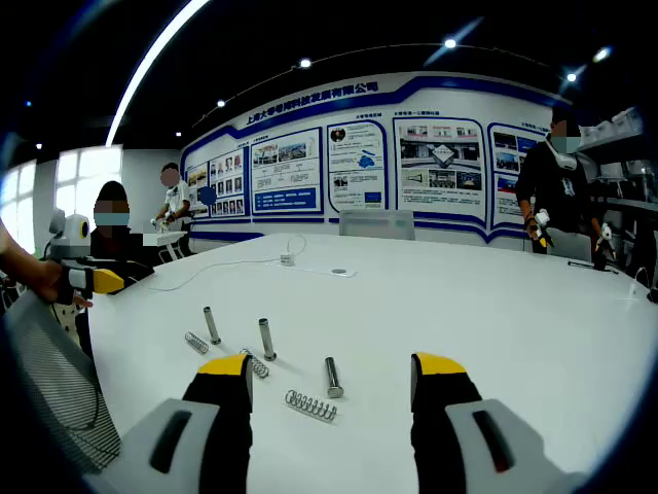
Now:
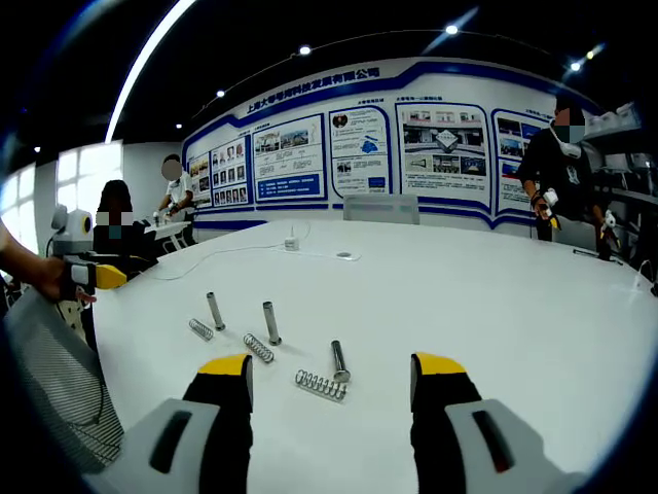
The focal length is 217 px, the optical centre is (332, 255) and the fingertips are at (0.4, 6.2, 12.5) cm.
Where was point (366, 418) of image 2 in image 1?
[359, 433]
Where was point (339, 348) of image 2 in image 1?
[333, 365]
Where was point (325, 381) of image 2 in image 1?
[314, 401]
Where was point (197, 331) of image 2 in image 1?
[193, 344]
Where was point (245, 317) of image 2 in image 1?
[240, 333]
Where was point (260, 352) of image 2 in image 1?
[255, 367]
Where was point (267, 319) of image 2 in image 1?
[263, 335]
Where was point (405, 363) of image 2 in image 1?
[404, 368]
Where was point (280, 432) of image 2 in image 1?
[274, 446]
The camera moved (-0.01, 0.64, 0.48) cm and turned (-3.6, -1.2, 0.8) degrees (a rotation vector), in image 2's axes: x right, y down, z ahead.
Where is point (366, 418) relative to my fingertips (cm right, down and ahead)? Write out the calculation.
Match in image 1: (359, 433)
Lens distortion: too large to triangulate
Depth by eye: about 14.8 cm
Right of the camera: about 2.9 cm
Down from the camera: about 14.2 cm
Offset = (right, down, depth) - fingertips = (2.9, 14.2, 14.8) - (0.4, 6.2, 12.5) = (2.5, 8.0, 2.3) cm
Would closing now pinch that exact spot? no
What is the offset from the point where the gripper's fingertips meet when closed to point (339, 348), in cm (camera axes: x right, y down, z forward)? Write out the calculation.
Match in image 1: (333, 365)
Lens distortion: small
Without the rotation = (333, 365) rotated by (3.6, 1.2, -0.8) degrees = (339, 348)
Shift in x = 339 - 339 = 0 px, too small to triangulate
Depth by eye: about 22.8 cm
Right of the camera: about 0.7 cm
Down from the camera: about 10.5 cm
Offset = (right, down, depth) - fingertips = (0.7, 10.5, 22.8) - (0.4, 6.2, 12.5) = (0.3, 4.3, 10.3) cm
Would closing now pinch that exact spot? no
